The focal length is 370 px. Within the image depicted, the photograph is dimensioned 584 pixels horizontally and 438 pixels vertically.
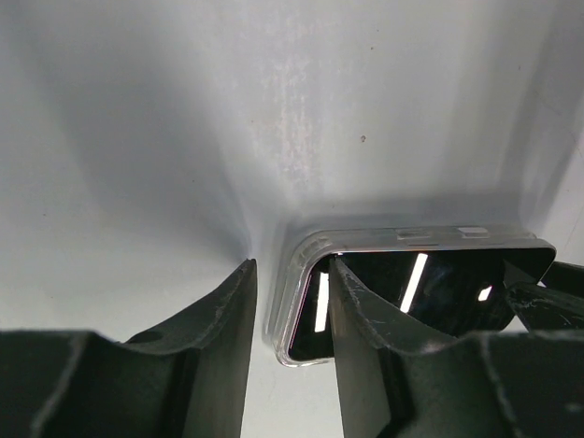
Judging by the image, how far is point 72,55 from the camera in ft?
0.323

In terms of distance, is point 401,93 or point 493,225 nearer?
point 401,93

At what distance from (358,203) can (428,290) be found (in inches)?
2.48

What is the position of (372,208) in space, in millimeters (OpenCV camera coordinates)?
(36, -5, 161)

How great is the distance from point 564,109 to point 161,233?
19.3 cm

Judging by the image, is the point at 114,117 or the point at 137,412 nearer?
the point at 137,412

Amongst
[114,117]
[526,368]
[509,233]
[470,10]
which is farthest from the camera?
[509,233]

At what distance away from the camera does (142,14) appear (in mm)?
99

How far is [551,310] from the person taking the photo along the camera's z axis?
0.169 metres

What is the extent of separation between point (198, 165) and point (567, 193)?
0.208 m

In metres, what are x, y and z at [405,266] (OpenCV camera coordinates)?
(0.052, 0.022, 0.166)

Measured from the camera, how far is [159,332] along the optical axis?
7.6 cm

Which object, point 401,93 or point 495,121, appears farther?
point 495,121

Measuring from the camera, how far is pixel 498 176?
179 mm

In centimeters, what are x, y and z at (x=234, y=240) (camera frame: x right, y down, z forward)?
(-2.3, 0.8, 14.5)

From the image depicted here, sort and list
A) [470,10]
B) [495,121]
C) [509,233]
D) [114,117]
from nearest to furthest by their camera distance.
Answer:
1. [114,117]
2. [470,10]
3. [495,121]
4. [509,233]

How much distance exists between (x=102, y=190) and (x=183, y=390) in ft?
0.281

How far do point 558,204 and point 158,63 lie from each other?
224mm

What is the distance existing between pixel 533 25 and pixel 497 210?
8.9cm

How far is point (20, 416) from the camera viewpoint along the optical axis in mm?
29

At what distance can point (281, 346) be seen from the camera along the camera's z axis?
0.556 ft

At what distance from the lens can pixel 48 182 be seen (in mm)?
112

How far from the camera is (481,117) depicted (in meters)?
0.157
